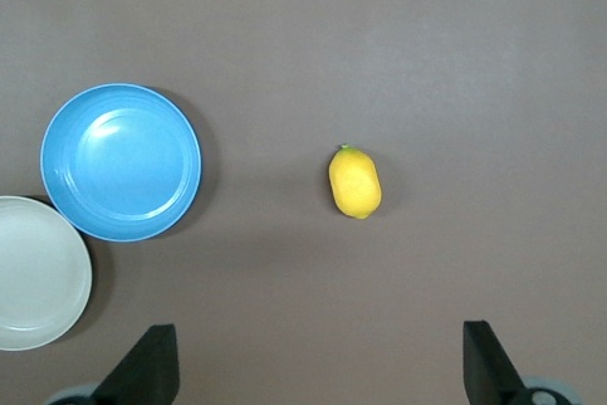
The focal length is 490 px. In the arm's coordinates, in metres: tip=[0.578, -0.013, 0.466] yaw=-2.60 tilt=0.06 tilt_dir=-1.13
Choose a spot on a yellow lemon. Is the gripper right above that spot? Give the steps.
Yellow lemon: at (352, 169)
Where the gripper would land: (339, 181)
Offset right in the picture: about 0.015 m
Offset up in the picture: about 0.014 m
Picture right, in the arm's axes = (cos(yaw), sin(yaw)) = (cos(-2.60), sin(-2.60)) = (-0.857, -0.516)
Picture up, in the arm's axes = (-sin(yaw), cos(yaw)) = (0.516, -0.857)
Move = offset right * picture right + offset up * picture up = 0.015 * (-0.857, -0.516) + 0.014 * (0.516, -0.857) = (-0.006, -0.020) m
Goal = tip + move = (0.578, -0.013) + (-0.006, -0.020) = (0.572, -0.033) m
Length of the move = sqrt((-0.006)^2 + (-0.020)^2) = 0.021 m
Lined up (within 0.02 m)? 0.021 >= 0.02, so no
